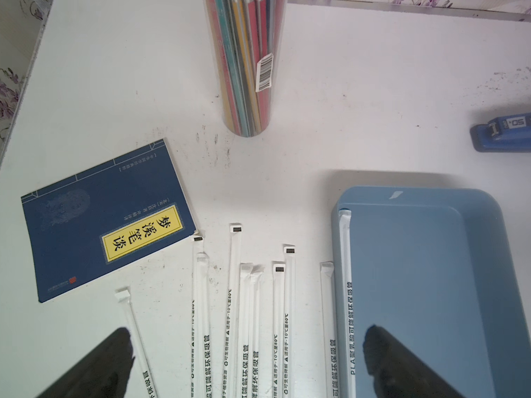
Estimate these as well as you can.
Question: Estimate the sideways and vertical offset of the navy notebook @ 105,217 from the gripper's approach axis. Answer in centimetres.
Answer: You'd move 18.0 cm left and 5.1 cm down.

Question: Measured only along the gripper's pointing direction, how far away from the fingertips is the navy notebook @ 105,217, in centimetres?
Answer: 18.6 cm in the pointing direction.

